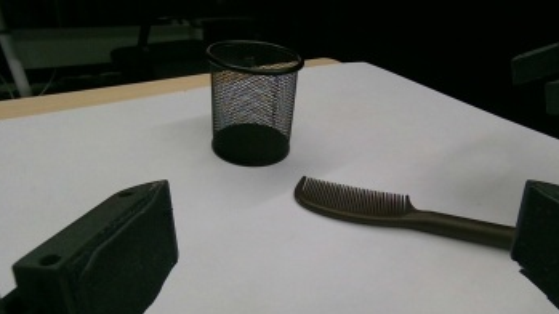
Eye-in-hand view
Prompt: In a horizontally flipped copy of this photo, which side of the comb would the cup be on: right or left? Format: JSON
Response: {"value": "right"}

Prompt: If the photo is rotated 90 degrees clockwise, which ends up farther right: the cup or the comb? Format: JSON
Response: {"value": "the cup"}

Prompt: If the image is read out row by row starting from the top, is the cup reached after the comb? Format: JSON
Response: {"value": "no"}

Prompt: Scanning the picture left to right like English text, which would you reach first, the comb or the cup? Format: JSON
Response: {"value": "the cup"}

